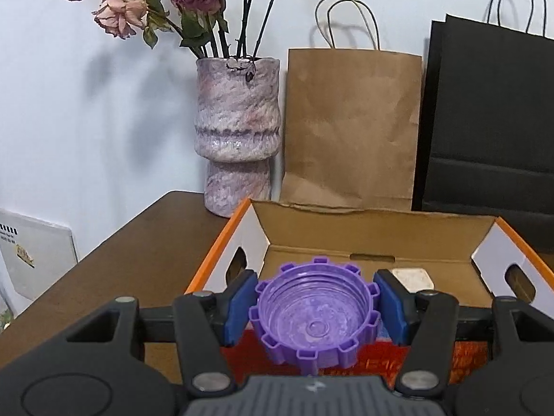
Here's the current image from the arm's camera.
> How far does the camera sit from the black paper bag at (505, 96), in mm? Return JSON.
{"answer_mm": 437}
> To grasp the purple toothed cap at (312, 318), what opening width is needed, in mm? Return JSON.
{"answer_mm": 48}
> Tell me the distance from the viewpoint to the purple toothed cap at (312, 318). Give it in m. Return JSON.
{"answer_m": 0.135}
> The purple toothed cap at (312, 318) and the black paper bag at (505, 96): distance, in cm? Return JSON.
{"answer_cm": 44.2}
